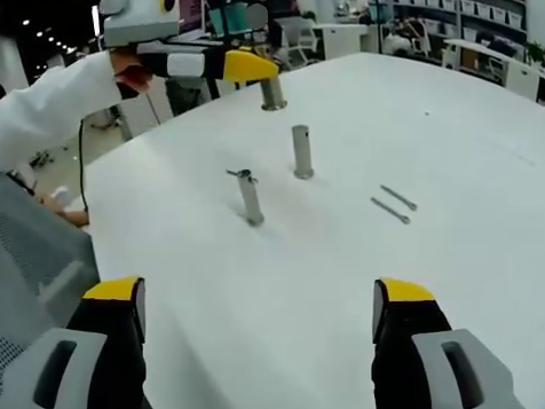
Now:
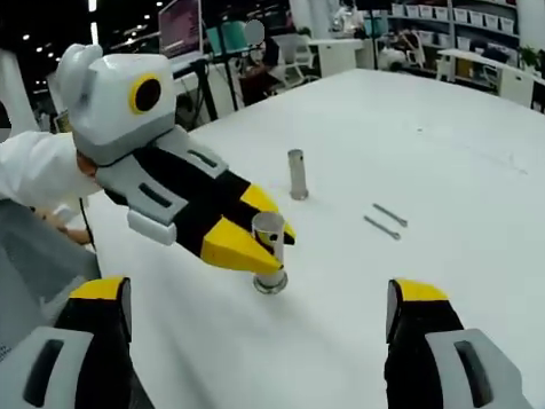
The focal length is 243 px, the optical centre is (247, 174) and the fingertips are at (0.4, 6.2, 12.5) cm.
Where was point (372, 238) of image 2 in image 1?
[380, 221]
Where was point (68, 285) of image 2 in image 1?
[64, 270]
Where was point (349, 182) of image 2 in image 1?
[356, 162]
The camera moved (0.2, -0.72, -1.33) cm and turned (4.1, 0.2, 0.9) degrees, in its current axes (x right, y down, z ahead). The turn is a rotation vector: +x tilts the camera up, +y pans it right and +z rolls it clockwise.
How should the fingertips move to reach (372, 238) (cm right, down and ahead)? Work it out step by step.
In image 1: (380, 221)
Lens distortion: significant, but it mostly cancels in the depth
Without the rotation = (380, 221) rotated by (-4.1, -0.2, -0.9) degrees = (382, 237)
Parallax in x = 382 - 372 = 10 px
Pixels from centre = 382 - 247 = 135 px
Depth = (focal length * move right - pixels from centre * move ahead) / parallax = (243 * 0.2 - 135 * (-1.33)) / 10 = (48.6 - (-179.55)) / 10 = 228.15 / 10 = 22.8 cm
Right of the camera ~ 13.3 cm
Down from the camera ~ 6.8 cm
Offset = (right, down, depth) - fingertips = (13.3, 6.8, 22.8) - (0.4, 6.2, 12.5) = (12.9, 0.6, 10.3) cm
Between the fingers? no
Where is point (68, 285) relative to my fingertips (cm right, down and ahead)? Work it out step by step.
In image 1: (64, 270)
Lens distortion: too large to triangulate
Estimated depth ~ 22.2 cm
Right of the camera ~ -22.9 cm
Down from the camera ~ 14.2 cm
Offset = (right, down, depth) - fingertips = (-22.9, 14.2, 22.2) - (0.4, 6.2, 12.5) = (-23.3, 8.0, 9.7) cm
Between the fingers? no
